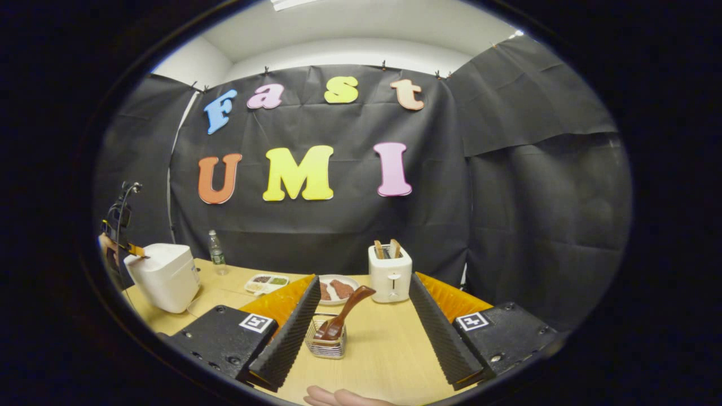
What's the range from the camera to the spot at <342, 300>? 48.2 cm
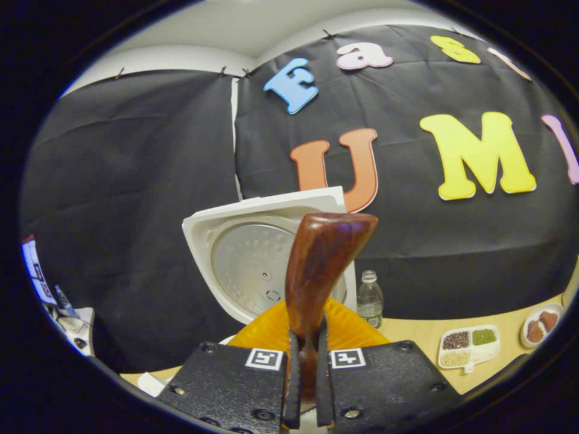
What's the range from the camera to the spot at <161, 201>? 79.6 cm
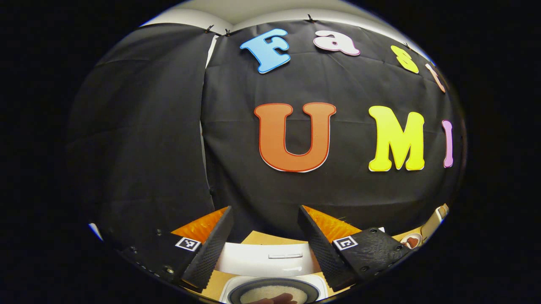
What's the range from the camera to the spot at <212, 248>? 7.0 cm
